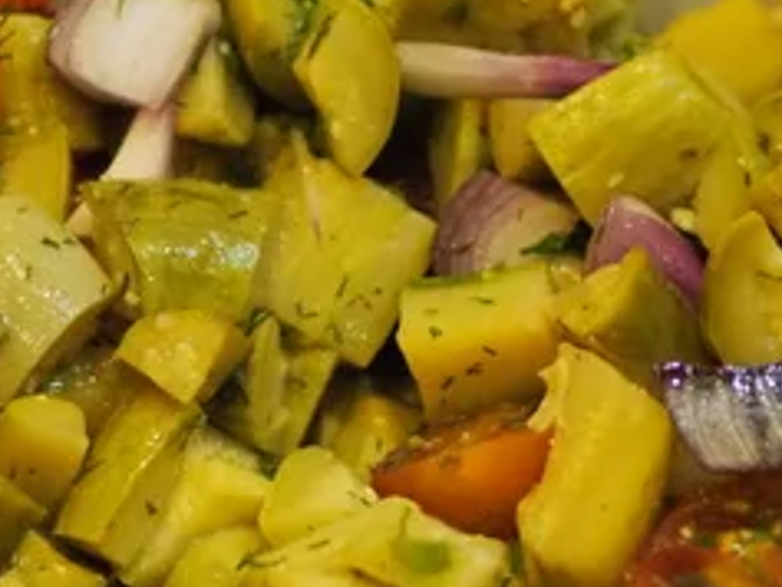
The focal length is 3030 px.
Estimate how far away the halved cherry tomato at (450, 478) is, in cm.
41.9
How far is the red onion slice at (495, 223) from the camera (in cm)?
45.2
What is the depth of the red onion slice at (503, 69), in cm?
46.1
